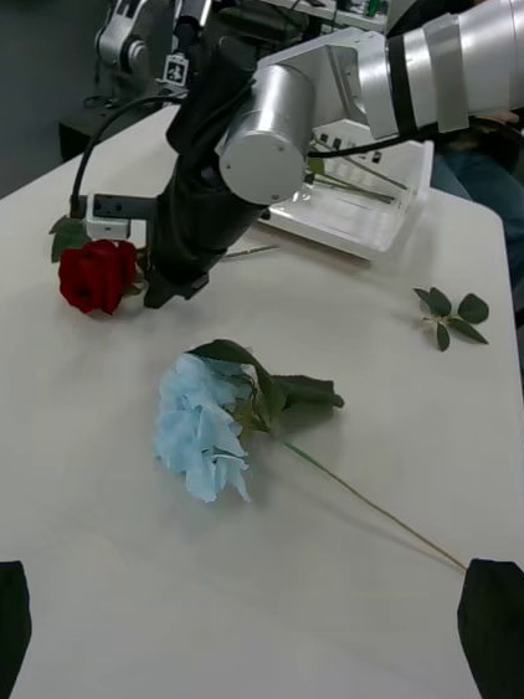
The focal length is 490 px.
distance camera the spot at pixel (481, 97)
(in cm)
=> 34
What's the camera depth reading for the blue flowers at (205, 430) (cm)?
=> 38
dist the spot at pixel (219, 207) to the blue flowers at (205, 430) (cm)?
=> 19
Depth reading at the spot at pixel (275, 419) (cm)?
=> 45
